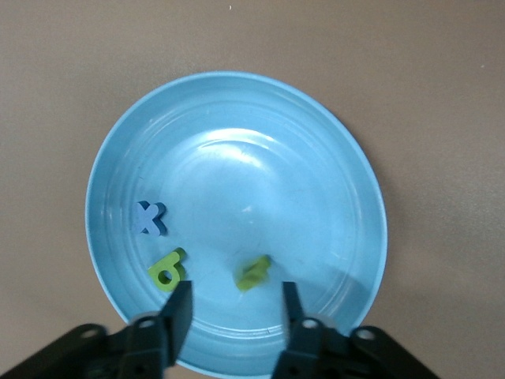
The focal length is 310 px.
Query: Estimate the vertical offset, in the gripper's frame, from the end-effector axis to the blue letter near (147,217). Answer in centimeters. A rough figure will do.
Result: 4 cm up
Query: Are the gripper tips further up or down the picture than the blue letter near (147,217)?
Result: down
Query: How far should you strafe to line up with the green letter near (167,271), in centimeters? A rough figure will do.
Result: 5 cm to the left
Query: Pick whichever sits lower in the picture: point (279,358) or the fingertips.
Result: point (279,358)
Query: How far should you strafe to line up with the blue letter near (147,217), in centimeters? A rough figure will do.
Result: 7 cm to the left
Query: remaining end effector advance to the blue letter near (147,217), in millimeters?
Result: 61 mm
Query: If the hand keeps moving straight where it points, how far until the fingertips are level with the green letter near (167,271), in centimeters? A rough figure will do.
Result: 6 cm
